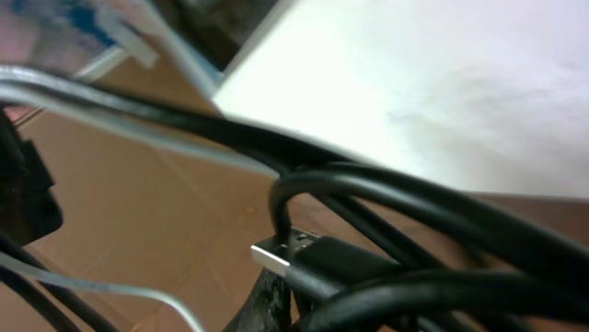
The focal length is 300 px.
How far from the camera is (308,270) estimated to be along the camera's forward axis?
75 mm

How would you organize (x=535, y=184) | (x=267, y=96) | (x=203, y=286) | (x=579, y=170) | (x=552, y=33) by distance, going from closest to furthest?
(x=552, y=33) → (x=579, y=170) → (x=535, y=184) → (x=267, y=96) → (x=203, y=286)

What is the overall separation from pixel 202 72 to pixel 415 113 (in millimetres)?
728

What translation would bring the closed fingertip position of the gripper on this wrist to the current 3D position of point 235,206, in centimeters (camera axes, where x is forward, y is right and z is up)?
(88.7, -18.5, -10.1)

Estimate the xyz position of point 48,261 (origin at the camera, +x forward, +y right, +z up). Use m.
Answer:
(0.750, -0.618, -0.245)

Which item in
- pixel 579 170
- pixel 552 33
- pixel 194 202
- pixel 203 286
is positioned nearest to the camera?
pixel 552 33

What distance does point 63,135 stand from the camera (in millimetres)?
783

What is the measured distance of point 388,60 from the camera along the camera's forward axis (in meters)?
0.37

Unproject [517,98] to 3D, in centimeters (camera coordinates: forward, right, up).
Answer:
(29.1, 22.2, 6.5)

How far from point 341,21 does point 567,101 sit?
0.25 m

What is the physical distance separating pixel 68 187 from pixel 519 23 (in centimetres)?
96.2

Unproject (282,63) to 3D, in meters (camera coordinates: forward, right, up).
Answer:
(0.534, -0.017, 0.181)

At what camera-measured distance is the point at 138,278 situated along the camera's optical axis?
0.84m

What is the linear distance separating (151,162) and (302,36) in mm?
632

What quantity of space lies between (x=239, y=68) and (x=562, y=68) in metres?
0.56

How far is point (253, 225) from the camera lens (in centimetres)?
87.3

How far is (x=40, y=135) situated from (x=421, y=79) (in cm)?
90.2

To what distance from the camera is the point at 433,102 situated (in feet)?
1.19

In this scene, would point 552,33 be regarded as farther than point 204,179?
No

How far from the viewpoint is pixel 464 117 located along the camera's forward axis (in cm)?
34.8

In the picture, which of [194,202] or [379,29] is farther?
[194,202]

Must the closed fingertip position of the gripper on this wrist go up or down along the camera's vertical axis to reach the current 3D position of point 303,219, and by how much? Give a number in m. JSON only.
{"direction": "down", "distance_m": 0.094}

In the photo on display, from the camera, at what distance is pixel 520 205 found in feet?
1.18

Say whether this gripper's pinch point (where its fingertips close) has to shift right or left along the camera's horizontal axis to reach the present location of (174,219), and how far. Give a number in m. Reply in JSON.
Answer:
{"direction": "left", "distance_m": 0.352}

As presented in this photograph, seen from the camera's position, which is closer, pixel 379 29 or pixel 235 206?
pixel 379 29

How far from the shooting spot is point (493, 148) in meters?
0.35

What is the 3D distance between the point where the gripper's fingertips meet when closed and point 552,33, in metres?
0.29
